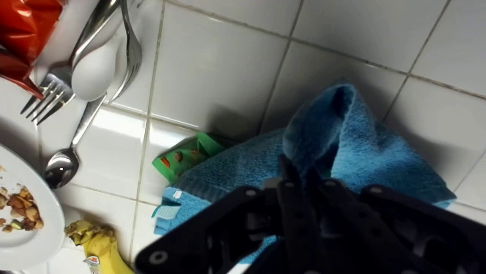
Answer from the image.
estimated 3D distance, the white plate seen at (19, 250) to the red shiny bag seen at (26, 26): 11.3 inches
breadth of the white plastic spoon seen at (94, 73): 1.2 inches
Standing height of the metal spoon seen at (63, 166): 0.8 inches
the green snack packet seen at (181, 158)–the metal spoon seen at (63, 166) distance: 5.3 inches
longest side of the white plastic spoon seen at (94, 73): 2.6 inches
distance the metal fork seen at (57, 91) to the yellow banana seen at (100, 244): 7.3 inches
